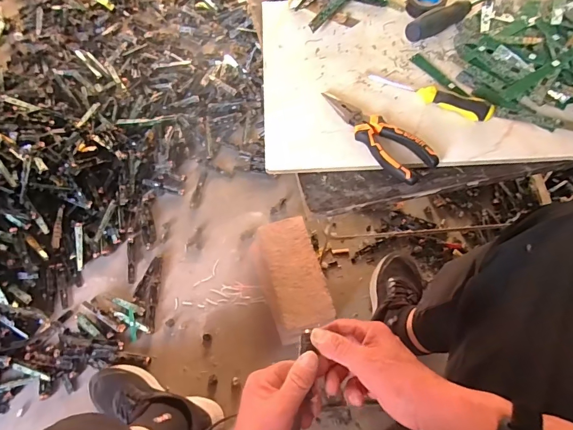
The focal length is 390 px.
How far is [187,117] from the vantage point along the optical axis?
952 mm

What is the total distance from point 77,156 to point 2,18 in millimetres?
628

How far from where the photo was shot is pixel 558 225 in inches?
15.83

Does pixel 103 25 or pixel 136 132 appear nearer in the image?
pixel 136 132

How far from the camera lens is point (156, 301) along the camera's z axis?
0.791 meters

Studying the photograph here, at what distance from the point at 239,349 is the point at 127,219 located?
381mm

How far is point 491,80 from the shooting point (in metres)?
0.486

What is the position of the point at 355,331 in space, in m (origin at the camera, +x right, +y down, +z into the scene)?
(0.068, 0.116, 0.391)

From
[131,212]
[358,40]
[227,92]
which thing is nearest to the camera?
[358,40]

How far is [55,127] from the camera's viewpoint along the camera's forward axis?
33.68 inches

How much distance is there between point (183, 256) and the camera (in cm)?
84.0

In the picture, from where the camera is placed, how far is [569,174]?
2.751 feet

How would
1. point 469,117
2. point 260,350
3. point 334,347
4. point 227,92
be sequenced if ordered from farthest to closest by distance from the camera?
1. point 227,92
2. point 260,350
3. point 469,117
4. point 334,347

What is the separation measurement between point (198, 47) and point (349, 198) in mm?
844

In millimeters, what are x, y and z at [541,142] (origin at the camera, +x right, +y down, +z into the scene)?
(284, -81, 448)

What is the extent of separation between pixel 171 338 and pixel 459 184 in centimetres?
60.1

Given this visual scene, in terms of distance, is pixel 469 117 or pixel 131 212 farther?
pixel 131 212

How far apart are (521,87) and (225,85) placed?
708 mm

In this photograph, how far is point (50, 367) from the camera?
0.718 metres

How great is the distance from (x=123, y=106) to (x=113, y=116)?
0.114 ft

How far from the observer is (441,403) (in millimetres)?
327

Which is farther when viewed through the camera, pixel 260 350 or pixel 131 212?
pixel 131 212

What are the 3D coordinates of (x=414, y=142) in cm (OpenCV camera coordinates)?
(14.0, -7.9, 43.3)
